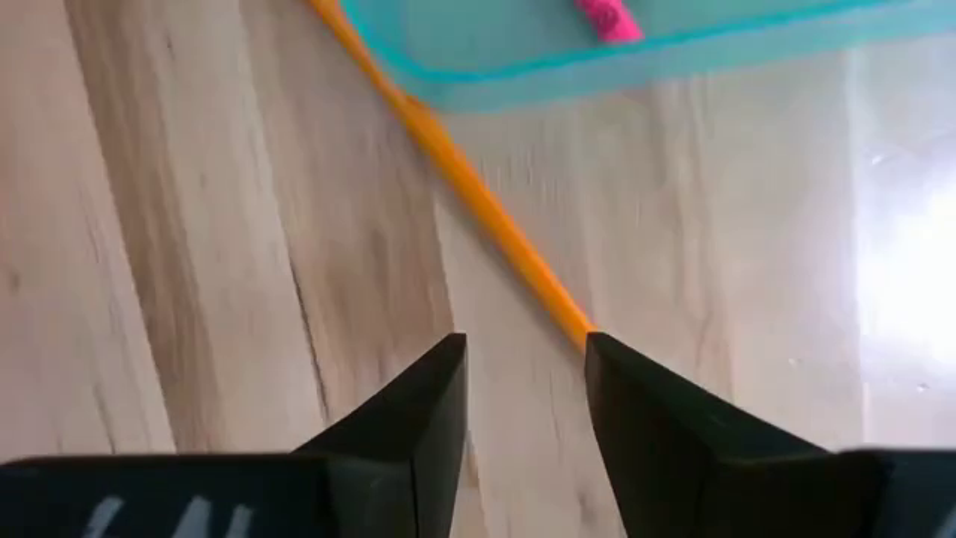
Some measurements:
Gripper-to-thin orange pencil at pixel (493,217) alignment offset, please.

left 9 millimetres, up 19 millimetres

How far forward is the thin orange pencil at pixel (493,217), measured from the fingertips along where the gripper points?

47 millimetres

